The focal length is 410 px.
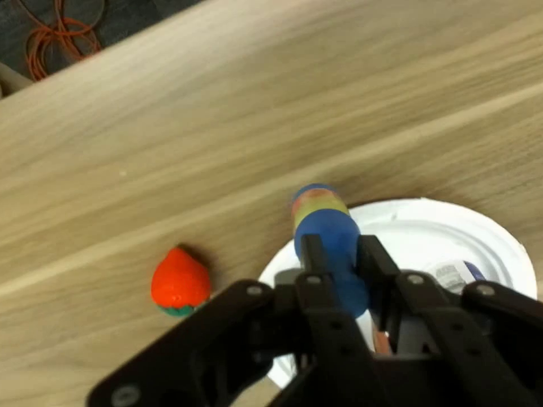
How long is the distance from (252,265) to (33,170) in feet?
0.561

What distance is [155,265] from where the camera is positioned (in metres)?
0.323

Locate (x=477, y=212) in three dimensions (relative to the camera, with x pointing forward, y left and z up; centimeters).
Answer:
(29.9, -14.7, -0.7)

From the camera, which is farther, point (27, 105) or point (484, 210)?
point (484, 210)

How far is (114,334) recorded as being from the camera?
1.167ft

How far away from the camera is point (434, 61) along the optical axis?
255mm

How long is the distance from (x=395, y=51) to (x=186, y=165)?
0.152 metres

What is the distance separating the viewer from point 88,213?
11.95 inches

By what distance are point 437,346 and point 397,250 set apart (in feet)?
0.741

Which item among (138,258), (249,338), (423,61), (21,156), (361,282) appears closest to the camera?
(249,338)

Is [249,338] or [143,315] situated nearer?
[249,338]

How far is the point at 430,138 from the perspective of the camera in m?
0.276

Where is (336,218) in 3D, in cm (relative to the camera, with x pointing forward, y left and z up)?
(19.0, -3.0, -0.7)

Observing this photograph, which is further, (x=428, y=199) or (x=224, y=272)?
(x=224, y=272)

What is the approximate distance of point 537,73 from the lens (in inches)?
10.13

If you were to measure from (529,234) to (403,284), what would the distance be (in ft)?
0.771

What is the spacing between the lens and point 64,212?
303 millimetres

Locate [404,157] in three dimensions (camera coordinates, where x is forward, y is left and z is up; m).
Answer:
(0.282, -0.090, 0.031)

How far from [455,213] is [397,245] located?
0.160ft

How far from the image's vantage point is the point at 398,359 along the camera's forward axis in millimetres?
97

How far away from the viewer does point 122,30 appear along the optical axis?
1.299 m

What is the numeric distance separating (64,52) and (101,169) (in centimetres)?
125.9

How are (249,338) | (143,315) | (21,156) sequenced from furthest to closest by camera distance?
(143,315) → (21,156) → (249,338)
